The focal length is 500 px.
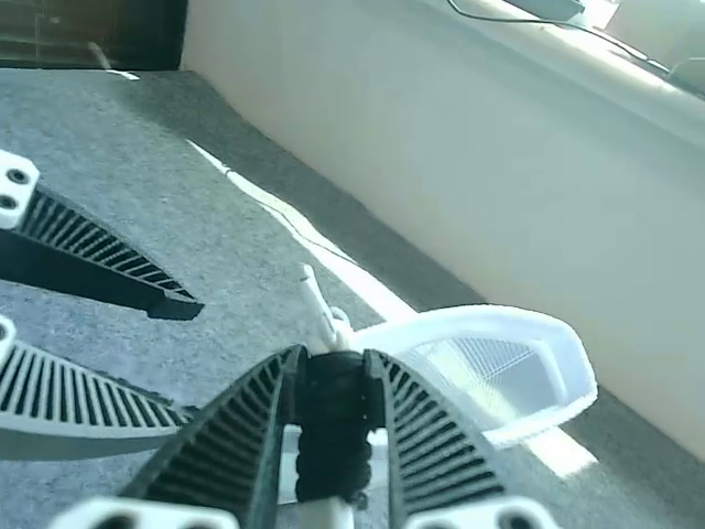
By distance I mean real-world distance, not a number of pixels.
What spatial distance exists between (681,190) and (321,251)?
0.326 m

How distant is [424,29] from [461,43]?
44 mm

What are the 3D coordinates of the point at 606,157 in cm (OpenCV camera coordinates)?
(21.2, -9.5, 43.9)

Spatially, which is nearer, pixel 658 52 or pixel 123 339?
pixel 123 339

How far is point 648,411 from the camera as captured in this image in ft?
1.599

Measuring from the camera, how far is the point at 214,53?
698 mm

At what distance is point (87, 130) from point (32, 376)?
490 mm

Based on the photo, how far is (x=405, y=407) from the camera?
0.335 feet

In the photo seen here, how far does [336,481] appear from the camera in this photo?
117mm

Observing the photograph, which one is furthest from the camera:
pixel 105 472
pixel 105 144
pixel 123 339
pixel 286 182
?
pixel 286 182

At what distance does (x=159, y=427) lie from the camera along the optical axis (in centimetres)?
14.6

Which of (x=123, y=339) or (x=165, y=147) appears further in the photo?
(x=165, y=147)

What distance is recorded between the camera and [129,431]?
136 millimetres

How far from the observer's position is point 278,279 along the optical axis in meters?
0.456

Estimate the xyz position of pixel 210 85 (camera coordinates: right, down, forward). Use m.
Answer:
(-0.224, -0.260, 0.722)

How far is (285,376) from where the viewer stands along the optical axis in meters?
0.116

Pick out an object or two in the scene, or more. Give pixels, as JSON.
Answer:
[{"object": "pouch", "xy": [501, 364]}]

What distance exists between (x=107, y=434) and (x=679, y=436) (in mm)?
519
